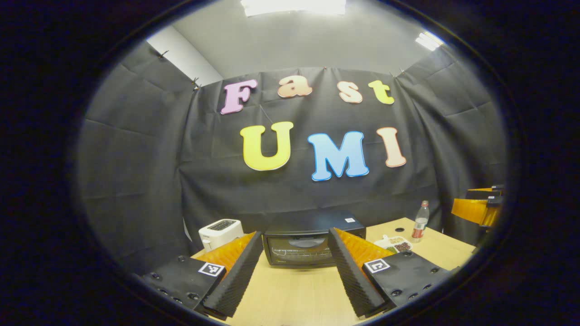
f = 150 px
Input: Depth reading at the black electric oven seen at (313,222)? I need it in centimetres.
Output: Around 52.1 cm.
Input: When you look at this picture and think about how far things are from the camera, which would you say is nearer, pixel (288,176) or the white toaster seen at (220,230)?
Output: The white toaster seen at (220,230).
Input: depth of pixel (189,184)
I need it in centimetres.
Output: Around 84.4 cm.
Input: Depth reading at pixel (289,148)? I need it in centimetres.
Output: Around 89.5 cm.
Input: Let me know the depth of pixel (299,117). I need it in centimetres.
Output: Around 95.8 cm.
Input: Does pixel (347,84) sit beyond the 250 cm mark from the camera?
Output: No.
